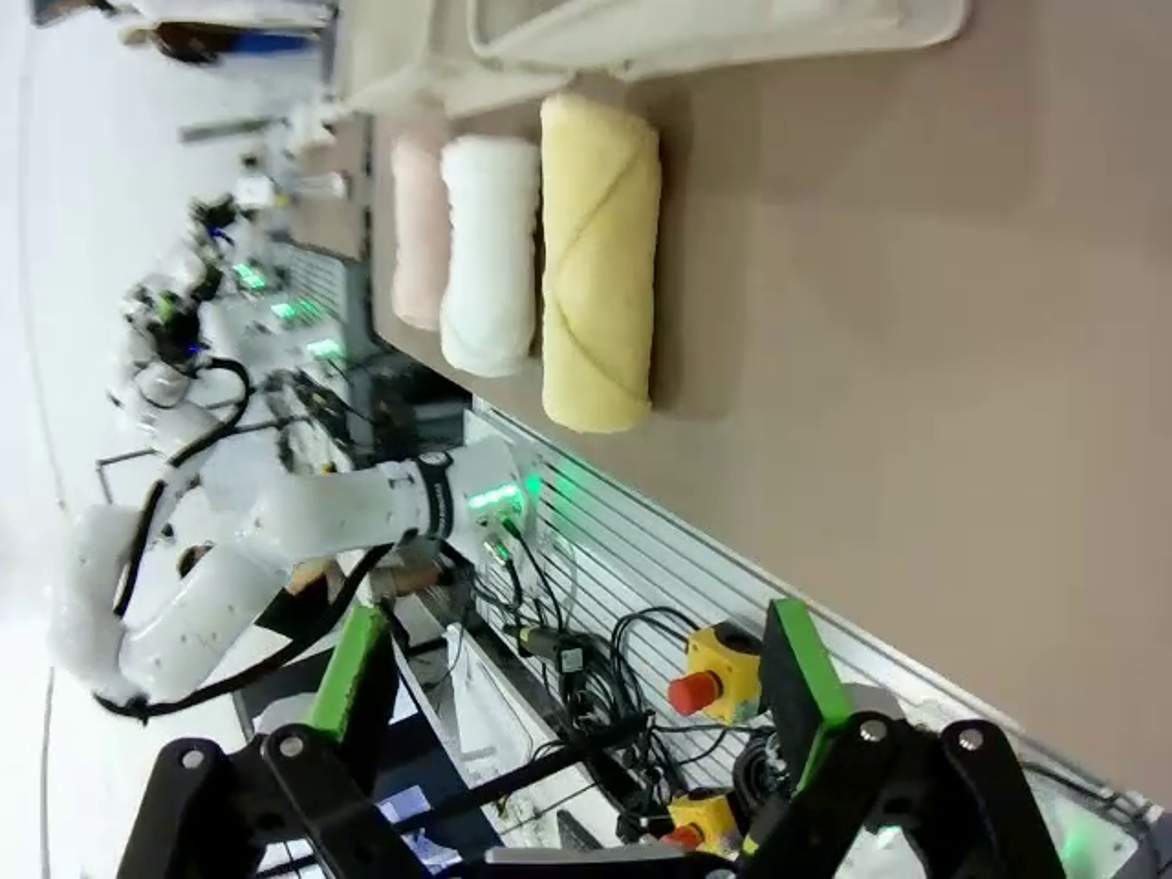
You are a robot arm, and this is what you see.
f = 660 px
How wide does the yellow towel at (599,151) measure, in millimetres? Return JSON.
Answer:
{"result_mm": 69}
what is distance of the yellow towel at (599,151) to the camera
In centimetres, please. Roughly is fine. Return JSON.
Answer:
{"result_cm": 38}
